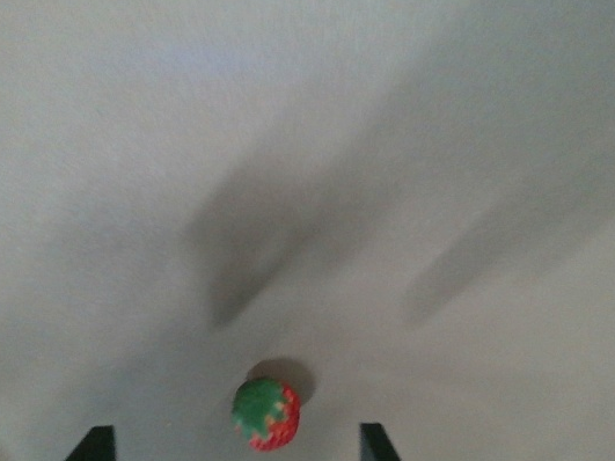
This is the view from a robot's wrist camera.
[request] Still short of the red strawberry after the jaws advance 20 mm straight ahead? Answer yes or no.
[reply] Yes.
[request] How far to the side of the end effector does the red strawberry lie? Tell me briefly.
[reply] Something like 11 mm right.
